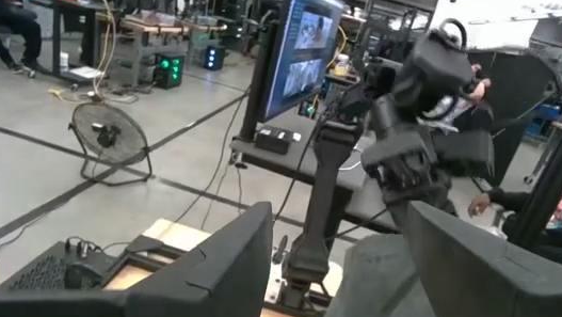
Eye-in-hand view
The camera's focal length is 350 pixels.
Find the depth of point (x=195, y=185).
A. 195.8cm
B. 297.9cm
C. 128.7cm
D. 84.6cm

B

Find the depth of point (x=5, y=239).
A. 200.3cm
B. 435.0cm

A

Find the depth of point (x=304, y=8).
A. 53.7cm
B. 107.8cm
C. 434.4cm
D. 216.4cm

B

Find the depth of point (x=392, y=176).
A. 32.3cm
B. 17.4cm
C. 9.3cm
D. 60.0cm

A

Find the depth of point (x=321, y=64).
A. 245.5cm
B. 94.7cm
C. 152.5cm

C

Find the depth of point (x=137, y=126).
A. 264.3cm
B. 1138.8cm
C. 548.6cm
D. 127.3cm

A

